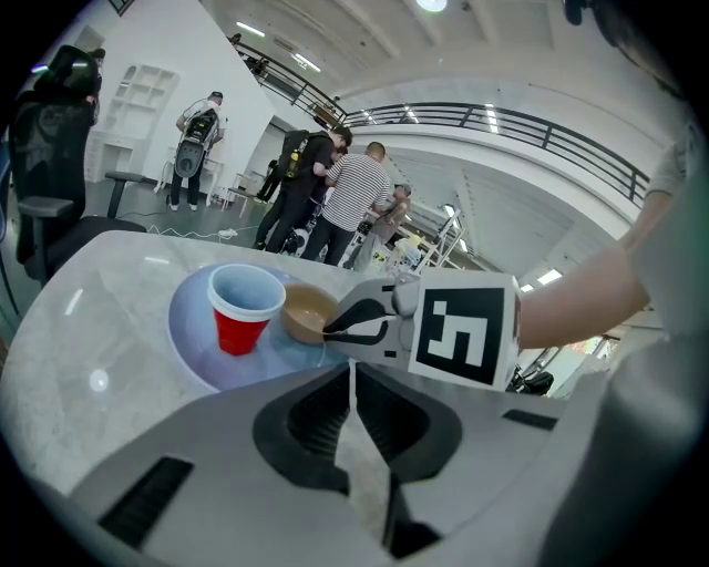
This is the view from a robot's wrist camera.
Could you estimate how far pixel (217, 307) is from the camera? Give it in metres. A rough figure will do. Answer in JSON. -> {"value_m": 0.12}
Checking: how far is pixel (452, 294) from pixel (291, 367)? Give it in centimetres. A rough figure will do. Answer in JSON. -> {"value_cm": 20}
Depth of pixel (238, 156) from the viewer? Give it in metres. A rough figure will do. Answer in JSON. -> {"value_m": 2.22}
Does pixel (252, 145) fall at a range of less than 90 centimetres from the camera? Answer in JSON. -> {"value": false}
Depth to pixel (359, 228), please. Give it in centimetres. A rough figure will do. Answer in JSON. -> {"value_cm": 285}
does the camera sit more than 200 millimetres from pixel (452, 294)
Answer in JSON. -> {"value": false}
